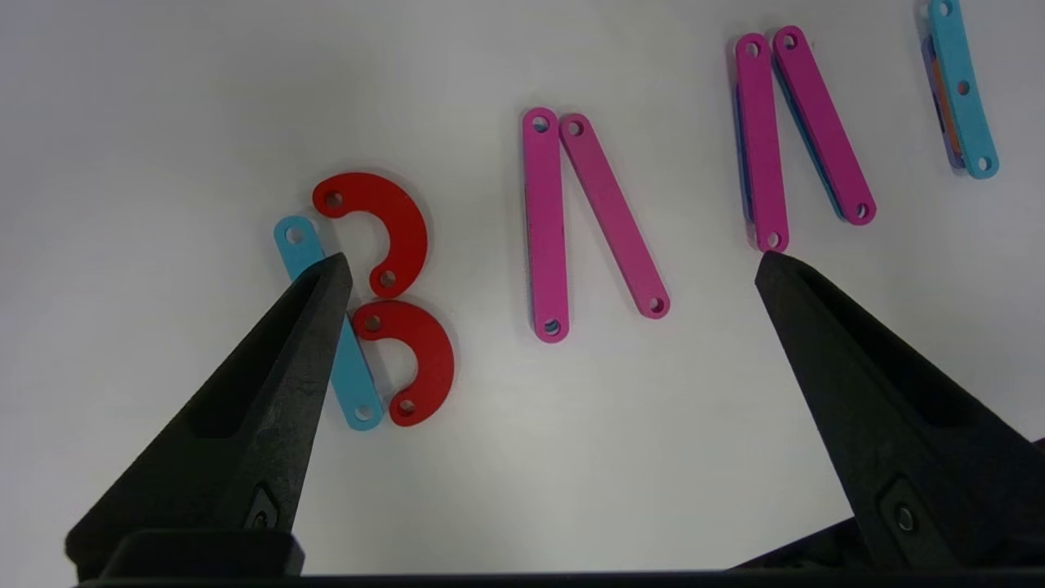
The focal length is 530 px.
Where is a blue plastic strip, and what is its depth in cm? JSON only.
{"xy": [295, 235], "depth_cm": 27.6}
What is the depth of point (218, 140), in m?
0.275
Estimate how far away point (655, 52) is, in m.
0.309
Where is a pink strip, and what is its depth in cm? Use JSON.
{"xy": [597, 178], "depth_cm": 30.1}
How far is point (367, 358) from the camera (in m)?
0.291
